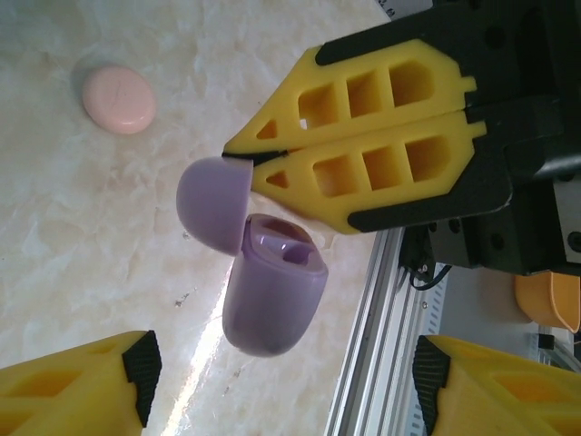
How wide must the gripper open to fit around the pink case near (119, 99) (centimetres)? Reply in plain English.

The pink case near (119, 99) is roughly 4.9 cm across.

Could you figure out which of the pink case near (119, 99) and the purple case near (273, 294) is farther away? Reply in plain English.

From the camera's viewpoint, the farther of the pink case near (119, 99) and the purple case near (273, 294) is the pink case.

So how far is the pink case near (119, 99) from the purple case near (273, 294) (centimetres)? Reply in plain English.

In the real scene, the pink case near (119, 99) and the purple case near (273, 294) are separated by 22.9 cm, point to point.

